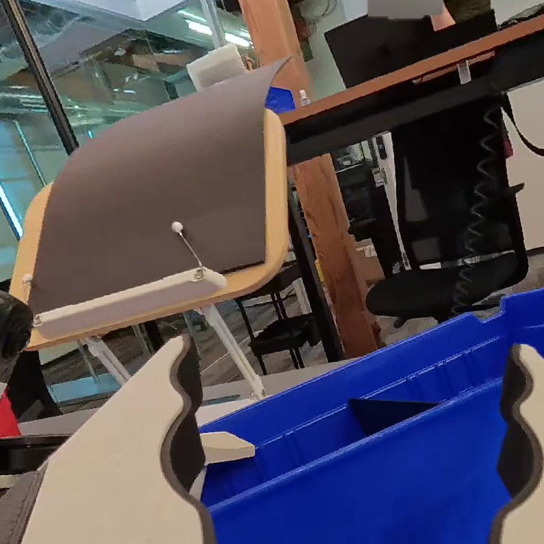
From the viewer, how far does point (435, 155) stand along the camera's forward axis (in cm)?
219.4

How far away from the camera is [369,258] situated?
3.725 m

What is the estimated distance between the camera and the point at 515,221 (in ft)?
6.545

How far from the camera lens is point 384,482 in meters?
0.136

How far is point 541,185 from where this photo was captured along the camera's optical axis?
417.6 centimetres

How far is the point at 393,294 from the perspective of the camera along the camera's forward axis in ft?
6.612

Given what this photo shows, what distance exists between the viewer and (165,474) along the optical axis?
0.283 feet

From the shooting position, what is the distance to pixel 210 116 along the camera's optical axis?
703 millimetres

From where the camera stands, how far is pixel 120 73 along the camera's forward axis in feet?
18.431

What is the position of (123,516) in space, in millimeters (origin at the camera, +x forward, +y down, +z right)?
(78, 36, -21)
